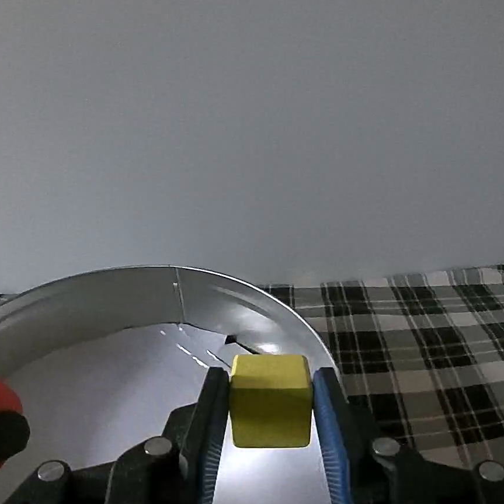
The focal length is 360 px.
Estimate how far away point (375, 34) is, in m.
0.24
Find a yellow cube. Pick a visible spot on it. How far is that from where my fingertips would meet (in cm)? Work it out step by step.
Where the fingertips would meet: at (270, 384), depth ≈ 12.9 cm
Yellow cube: at (271, 390), depth ≈ 11.7 cm
Ahead = object depth − fingertip depth = 11.7 − 12.9 = -1.2 cm
Right of the fingertips ≈ 0.0 cm
Down from the fingertips ≈ -0.2 cm
Total distance = √(ahead² + right² + down²) = √((-1.2)² + 0.0² + (-0.2)²) = 1.2 cm
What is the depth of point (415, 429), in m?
0.19
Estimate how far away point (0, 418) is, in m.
0.10
